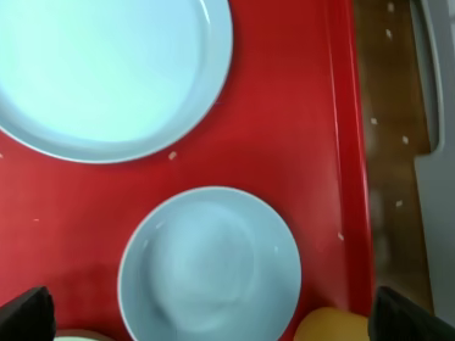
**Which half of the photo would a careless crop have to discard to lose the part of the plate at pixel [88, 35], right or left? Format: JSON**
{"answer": "left"}

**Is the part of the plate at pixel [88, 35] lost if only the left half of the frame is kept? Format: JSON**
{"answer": "no"}

